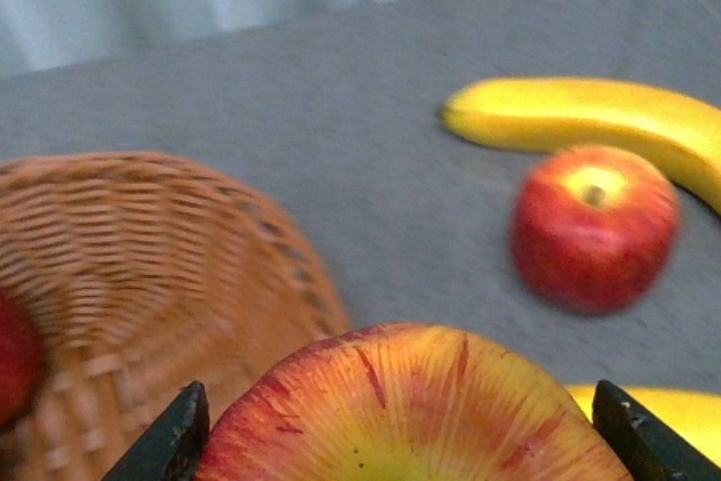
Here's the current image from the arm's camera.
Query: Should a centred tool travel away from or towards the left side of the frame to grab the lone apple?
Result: away from
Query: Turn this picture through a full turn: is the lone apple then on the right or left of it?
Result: right
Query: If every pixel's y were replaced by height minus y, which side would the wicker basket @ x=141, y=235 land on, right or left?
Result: left
